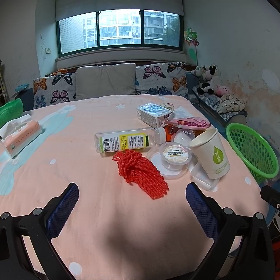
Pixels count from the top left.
[request] Can you measure the pink wrapper at column 190, row 123 to the tissue pack at column 21, row 136? (Unit: cm) Leave out the unit.
[reply] 51.2
[request] Which lies at a shorter distance from the camera: the point at column 167, row 198 or the pink wrapper at column 190, row 123?
[reply] point at column 167, row 198
[request] Is the tissue pack at column 21, row 136 nearer than 65 centimetres to the camera or not? Yes or no?
[reply] Yes.
